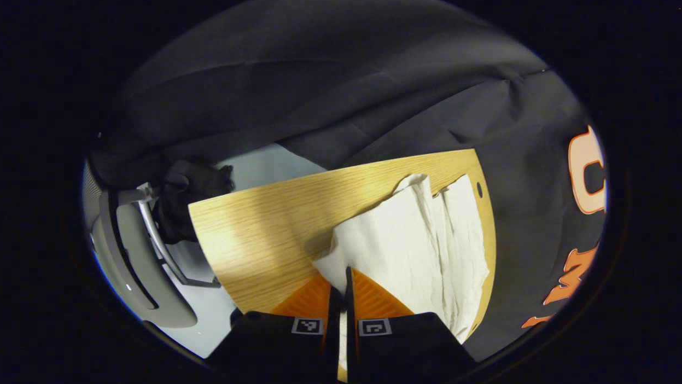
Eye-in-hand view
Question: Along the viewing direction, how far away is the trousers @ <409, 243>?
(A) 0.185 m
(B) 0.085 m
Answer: A

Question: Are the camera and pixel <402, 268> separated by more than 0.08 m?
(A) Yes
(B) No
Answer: A

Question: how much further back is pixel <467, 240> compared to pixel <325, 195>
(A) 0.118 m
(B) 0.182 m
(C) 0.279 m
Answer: A

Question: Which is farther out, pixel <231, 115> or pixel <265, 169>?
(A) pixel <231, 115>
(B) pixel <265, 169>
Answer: B

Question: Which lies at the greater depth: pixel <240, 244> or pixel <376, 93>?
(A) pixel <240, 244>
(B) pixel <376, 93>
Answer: B

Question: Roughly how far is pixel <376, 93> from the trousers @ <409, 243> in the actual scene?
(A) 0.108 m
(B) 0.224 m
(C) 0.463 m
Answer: C

